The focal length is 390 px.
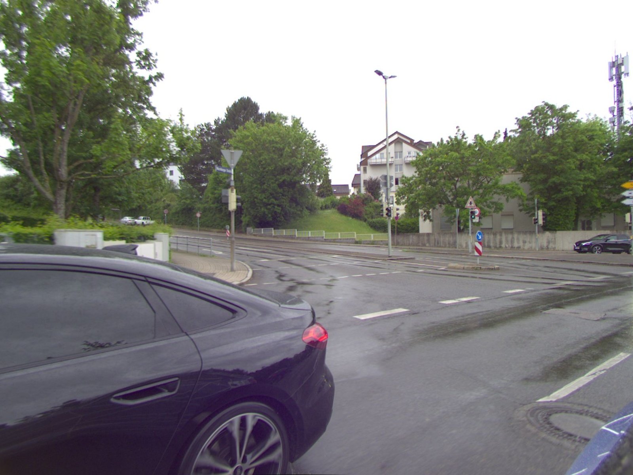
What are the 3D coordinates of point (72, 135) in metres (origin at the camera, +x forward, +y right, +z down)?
(18.48, -11.84, -4.76)

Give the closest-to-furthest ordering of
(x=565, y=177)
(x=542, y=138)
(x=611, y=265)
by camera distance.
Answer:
(x=611, y=265), (x=565, y=177), (x=542, y=138)

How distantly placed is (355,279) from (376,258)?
930 cm

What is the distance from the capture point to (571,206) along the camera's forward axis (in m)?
37.1

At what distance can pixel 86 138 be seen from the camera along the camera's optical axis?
18.3 m

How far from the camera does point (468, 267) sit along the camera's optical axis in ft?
60.2

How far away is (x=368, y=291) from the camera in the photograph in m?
10.3

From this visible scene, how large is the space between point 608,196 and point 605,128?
6642mm

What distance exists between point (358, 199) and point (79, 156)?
168 ft

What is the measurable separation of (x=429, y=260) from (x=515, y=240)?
20.4m

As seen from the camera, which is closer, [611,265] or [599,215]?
[611,265]

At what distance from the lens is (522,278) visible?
554 inches

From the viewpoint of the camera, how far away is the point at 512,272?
1557cm

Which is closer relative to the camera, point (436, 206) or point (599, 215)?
point (436, 206)

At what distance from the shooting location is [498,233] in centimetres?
3721

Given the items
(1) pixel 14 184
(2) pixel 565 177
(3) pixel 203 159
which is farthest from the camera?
(3) pixel 203 159

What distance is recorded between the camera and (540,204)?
126 ft

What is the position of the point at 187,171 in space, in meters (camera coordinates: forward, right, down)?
(67.17, -22.41, -11.08)

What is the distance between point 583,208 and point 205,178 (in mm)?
55526

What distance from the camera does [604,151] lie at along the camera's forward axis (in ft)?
123

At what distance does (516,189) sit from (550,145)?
5.65 metres

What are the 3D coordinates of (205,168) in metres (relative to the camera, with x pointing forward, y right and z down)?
(76.04, -21.89, -13.04)

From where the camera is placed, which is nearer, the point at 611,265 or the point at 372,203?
the point at 611,265
